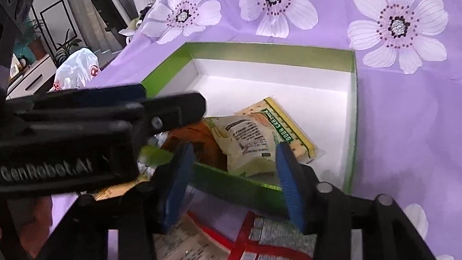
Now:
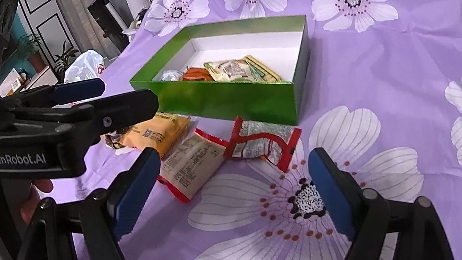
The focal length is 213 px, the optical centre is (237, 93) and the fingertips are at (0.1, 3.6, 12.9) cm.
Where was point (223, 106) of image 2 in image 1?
[231, 187]
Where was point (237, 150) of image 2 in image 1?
out of view
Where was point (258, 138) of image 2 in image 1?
[277, 255]
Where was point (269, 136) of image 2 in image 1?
[292, 255]
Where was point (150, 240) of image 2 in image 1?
out of view
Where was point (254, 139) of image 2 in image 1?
[270, 256]
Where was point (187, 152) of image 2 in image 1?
[174, 249]
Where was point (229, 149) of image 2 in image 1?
[233, 259]
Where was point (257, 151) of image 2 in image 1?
out of view
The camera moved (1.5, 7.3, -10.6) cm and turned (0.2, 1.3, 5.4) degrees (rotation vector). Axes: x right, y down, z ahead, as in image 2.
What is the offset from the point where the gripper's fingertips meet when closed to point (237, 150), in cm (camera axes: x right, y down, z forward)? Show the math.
Match in image 1: out of view, so can't triangulate
Depth by eye ≈ 23.6 cm
Right of the camera ≈ 0.1 cm
Down from the camera ≈ 6.6 cm
Offset = (right, down, depth) - fingertips = (0.1, 6.6, 23.6) - (0.1, 3.6, 12.9) = (0.0, 3.0, 10.7) cm
Between the fingers? no
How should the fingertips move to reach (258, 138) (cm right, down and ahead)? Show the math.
Match in image 1: (277, 255)
Lens distortion: too large to triangulate
Depth by eye ≈ 23.4 cm
Right of the camera ≈ 2.5 cm
Down from the camera ≈ 5.1 cm
Offset = (right, down, depth) - fingertips = (2.5, 5.1, 23.4) - (0.1, 3.6, 12.9) = (2.4, 1.5, 10.5) cm
Between the fingers? no
